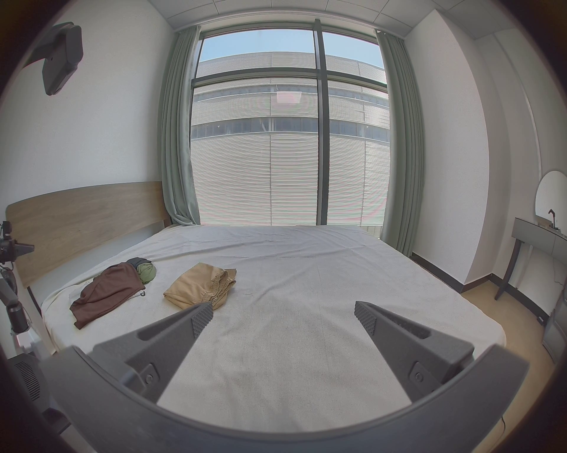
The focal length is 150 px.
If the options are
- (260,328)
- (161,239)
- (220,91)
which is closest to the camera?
(260,328)

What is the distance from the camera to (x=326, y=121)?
1263 millimetres

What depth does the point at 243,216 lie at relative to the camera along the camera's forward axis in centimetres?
159.4

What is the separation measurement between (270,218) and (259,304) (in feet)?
3.919

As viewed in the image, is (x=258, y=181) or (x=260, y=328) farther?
(x=258, y=181)

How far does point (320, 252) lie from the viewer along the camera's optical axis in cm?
86.7

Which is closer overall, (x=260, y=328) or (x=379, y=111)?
(x=260, y=328)

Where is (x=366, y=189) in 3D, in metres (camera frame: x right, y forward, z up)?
(0.877, 1.460, 0.393)

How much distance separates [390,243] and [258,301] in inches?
62.37

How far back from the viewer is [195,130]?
131.1cm

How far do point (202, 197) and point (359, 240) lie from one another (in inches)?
61.28

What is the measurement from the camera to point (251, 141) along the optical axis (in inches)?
54.89

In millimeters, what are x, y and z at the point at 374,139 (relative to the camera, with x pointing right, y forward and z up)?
(949, 1326, 908)

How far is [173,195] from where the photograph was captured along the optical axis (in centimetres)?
131.2

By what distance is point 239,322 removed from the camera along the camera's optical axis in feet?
1.309

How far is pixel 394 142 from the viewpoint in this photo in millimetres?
1206

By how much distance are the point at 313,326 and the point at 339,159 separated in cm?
146.3

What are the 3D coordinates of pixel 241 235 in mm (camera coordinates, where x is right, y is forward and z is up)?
(-334, 1184, -70)

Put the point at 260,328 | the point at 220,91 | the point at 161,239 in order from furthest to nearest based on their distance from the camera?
the point at 220,91 → the point at 161,239 → the point at 260,328

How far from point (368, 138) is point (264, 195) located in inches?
49.45

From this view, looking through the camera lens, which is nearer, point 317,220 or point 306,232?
point 306,232

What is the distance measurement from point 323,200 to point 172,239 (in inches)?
54.42

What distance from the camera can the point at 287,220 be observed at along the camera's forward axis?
163.4 cm
